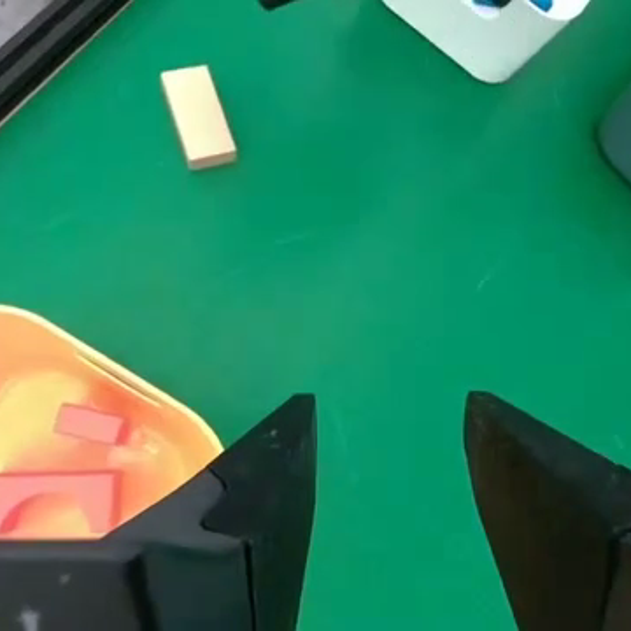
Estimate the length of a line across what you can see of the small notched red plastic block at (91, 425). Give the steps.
True span ≈ 3.4 cm
Edge pixels: (59, 417), (127, 434)
Apparent span = √((127 - 59)² + (434 - 417)²) = 70 px
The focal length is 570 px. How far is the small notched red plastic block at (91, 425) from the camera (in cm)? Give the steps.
Distance from the camera = focal length × true span / apparent span = 570 × 3.4 / 70 = 27.7 cm
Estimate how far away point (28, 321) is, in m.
0.241
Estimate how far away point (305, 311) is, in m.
0.350
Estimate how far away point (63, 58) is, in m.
0.341
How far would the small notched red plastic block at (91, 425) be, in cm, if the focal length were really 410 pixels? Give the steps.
Distance from the camera = focal length × true span / apparent span = 410 × 3.4 / 70 = 19.9 cm
